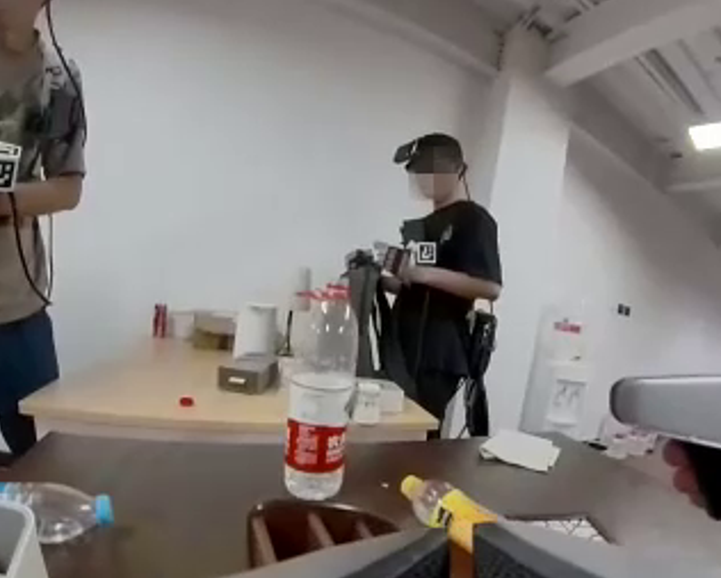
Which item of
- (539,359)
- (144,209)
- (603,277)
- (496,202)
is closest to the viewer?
(144,209)

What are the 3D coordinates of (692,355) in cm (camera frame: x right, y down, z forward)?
(396.9, 64.9, 290.9)

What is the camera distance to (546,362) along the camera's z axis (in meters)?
1.989

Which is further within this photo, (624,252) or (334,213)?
(624,252)

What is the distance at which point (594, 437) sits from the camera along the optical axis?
243.6cm

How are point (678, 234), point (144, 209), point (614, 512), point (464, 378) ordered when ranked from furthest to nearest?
point (678, 234) → point (144, 209) → point (464, 378) → point (614, 512)

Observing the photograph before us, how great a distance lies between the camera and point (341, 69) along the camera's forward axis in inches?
67.06

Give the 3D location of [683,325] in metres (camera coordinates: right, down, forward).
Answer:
(3.559, 0.263, 2.792)

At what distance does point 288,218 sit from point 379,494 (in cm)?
141.9

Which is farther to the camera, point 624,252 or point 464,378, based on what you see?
point 624,252

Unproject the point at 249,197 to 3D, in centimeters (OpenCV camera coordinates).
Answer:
(-51.0, -42.2, 162.2)

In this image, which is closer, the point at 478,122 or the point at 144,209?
the point at 144,209

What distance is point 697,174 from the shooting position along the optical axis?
85.11 inches

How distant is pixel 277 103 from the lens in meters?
1.630

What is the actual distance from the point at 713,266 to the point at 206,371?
519.6 centimetres

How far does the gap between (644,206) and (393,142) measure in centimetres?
240.5

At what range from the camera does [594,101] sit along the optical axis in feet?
6.971

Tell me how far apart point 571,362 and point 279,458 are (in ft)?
6.664

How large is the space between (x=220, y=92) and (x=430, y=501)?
182.0 cm

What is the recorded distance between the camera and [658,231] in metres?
2.536

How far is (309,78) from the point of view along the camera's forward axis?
166.3 cm

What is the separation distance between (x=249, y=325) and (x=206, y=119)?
1029 millimetres

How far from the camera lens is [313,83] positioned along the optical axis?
65.81 inches
